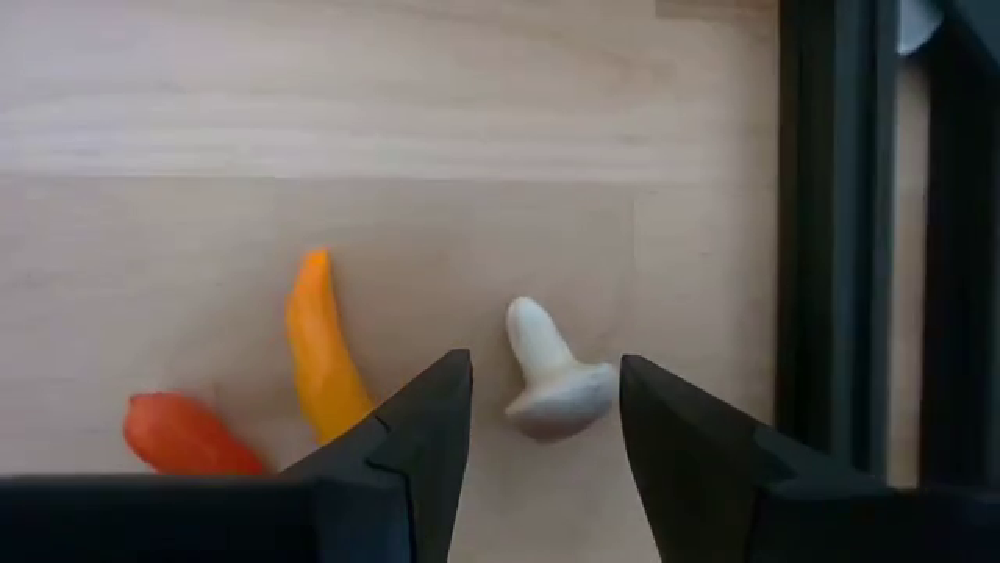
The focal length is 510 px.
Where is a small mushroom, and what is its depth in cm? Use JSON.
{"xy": [564, 399], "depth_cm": 11.5}
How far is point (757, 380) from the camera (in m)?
0.147
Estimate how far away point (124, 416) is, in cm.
11.6
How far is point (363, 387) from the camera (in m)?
0.120
